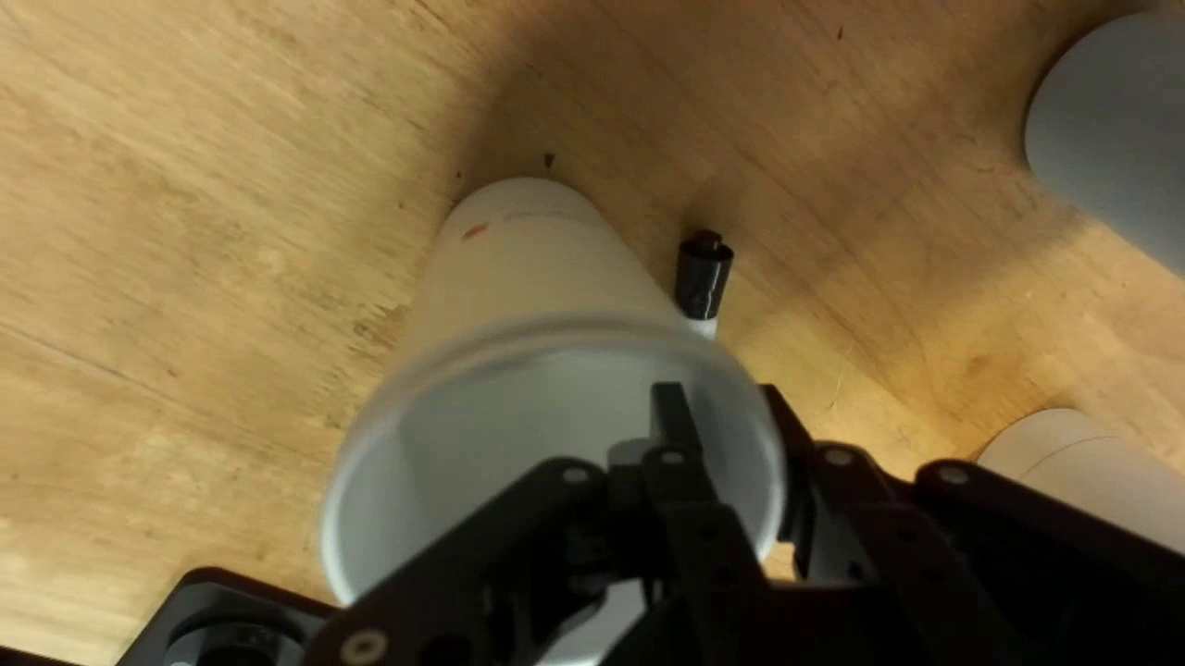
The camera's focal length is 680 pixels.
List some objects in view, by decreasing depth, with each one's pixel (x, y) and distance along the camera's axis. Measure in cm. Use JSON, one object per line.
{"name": "black marker", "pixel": [704, 262], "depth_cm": 21.7}
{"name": "gray cup", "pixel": [1105, 126], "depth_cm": 19.3}

